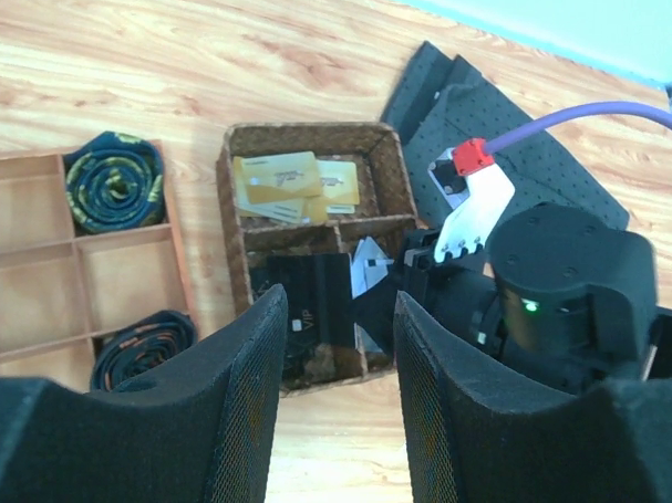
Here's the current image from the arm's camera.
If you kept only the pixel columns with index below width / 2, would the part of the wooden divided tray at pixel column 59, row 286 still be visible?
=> yes
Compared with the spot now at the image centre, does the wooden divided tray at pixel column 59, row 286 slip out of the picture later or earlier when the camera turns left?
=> later
